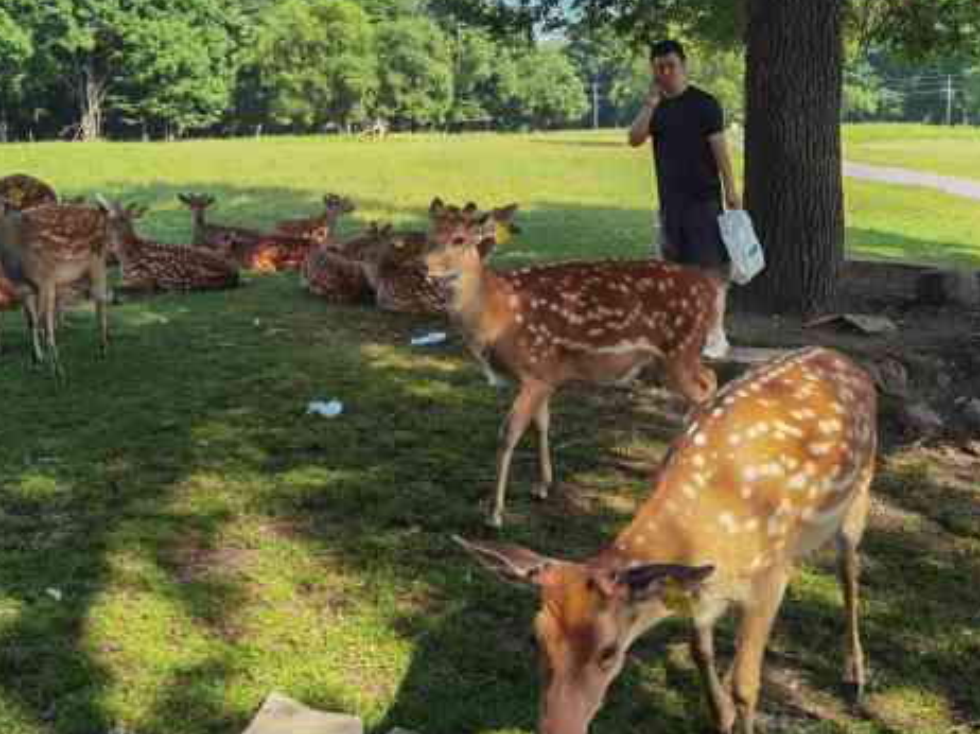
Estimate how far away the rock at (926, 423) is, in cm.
651.6
